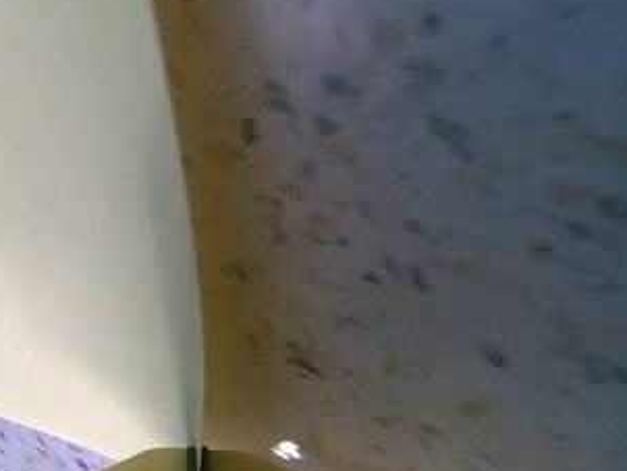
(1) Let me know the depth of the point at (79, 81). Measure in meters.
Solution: 0.08 meters
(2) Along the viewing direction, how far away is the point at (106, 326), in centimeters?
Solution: 10 centimeters
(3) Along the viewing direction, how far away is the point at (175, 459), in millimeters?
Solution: 86 millimeters
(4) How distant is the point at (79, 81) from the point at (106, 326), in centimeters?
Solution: 3 centimeters
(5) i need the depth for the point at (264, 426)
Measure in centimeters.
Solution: 10 centimeters
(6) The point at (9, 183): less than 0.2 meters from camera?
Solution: Yes
